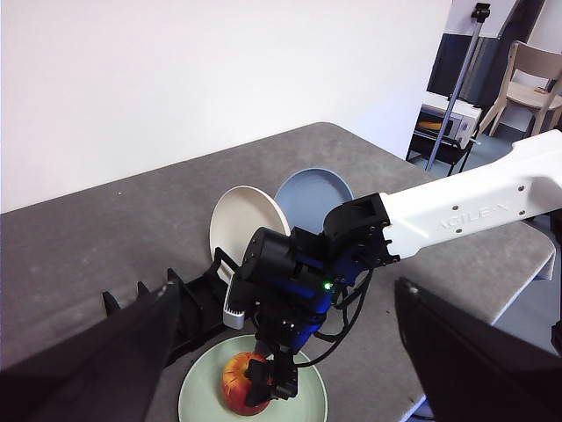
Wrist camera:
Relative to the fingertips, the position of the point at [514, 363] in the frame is lower.
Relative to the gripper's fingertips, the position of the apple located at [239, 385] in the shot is lower.
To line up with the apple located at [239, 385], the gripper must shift left.
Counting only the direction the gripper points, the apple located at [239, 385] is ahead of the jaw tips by 0.283m.
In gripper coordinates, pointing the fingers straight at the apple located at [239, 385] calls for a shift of 0.061m left and 0.312m down.
